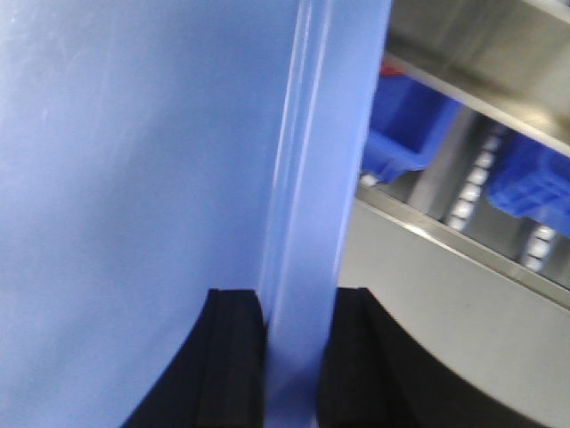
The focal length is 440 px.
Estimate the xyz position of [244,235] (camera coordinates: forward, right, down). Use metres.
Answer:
(0.156, -0.014, 0.013)

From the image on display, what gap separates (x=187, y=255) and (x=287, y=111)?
63 millimetres

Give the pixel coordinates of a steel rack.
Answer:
(472, 187)

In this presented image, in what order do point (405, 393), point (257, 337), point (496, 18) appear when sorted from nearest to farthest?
point (405, 393) → point (257, 337) → point (496, 18)

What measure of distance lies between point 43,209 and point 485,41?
0.781 feet

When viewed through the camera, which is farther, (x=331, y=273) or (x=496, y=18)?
(x=496, y=18)

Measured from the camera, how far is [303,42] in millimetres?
156

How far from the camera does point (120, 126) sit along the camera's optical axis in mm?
154

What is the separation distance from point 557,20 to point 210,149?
0.182 metres

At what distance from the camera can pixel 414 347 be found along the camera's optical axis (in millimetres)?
83

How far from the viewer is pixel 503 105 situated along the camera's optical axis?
0.922 ft

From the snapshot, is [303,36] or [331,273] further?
[303,36]

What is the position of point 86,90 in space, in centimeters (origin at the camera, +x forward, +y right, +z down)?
(15.8, -7.0, -3.9)

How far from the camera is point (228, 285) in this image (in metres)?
0.152

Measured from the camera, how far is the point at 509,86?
276 millimetres

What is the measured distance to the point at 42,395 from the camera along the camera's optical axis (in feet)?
0.528

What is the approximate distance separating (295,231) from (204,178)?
0.060 meters

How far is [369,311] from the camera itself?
98 millimetres
